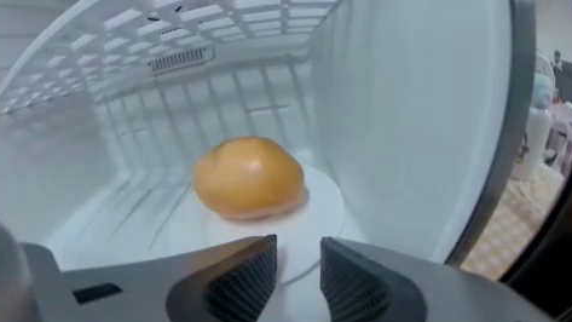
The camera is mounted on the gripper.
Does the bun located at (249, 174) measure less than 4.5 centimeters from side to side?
nope
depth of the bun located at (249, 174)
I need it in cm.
The camera is 11.7 centimeters from the bun located at (249, 174).
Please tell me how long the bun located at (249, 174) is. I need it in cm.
Somewhere around 8.4 centimeters.
